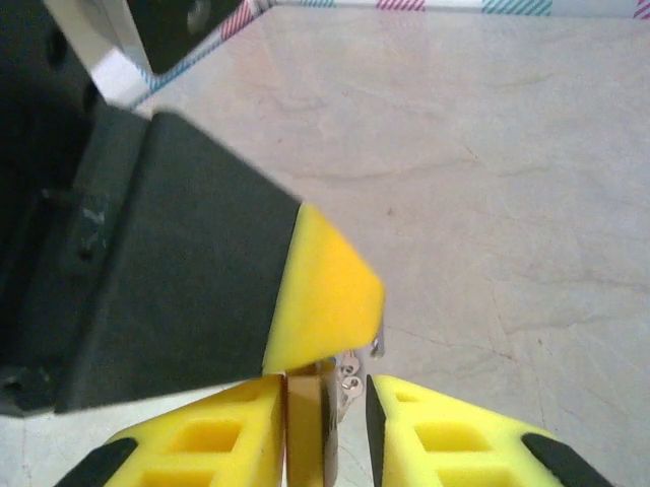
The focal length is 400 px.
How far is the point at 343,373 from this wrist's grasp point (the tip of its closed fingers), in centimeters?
18.3

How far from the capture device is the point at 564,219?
0.298m

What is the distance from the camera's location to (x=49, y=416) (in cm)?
31.0

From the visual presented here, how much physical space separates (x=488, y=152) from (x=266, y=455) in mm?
359

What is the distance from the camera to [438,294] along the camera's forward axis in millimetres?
287

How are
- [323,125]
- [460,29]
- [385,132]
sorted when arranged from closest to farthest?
[385,132] → [323,125] → [460,29]

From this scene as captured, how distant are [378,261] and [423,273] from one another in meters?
0.037

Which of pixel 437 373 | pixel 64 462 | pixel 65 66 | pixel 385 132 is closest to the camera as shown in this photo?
pixel 65 66

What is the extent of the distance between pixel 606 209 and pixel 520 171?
71 mm

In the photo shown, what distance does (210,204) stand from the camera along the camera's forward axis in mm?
76

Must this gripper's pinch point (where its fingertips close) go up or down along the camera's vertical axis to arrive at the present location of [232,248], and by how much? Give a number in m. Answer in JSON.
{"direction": "up", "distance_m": 0.034}

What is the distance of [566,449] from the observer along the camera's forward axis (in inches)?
2.34

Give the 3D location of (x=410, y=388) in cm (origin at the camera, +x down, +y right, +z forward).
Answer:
(2.9, 1.9, 8.2)

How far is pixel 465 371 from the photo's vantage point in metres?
0.249

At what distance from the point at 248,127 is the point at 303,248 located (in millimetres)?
454

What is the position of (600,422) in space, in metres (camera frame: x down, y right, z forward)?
(0.096, 0.152, 0.214)

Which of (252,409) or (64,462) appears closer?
(252,409)

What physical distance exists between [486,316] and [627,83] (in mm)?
284

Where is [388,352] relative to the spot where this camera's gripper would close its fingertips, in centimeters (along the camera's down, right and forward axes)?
(3.8, 4.5, 17.8)

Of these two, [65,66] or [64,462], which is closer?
[65,66]

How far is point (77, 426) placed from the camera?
29.8cm

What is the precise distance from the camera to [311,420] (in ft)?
0.277

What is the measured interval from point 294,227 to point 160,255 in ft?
0.083

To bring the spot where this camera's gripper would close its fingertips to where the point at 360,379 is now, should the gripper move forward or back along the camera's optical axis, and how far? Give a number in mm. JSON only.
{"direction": "forward", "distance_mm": 170}

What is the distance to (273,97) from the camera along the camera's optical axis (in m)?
0.530

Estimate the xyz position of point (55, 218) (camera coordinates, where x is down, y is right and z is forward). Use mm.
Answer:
(-5, -51, 77)

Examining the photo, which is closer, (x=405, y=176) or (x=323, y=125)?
(x=405, y=176)
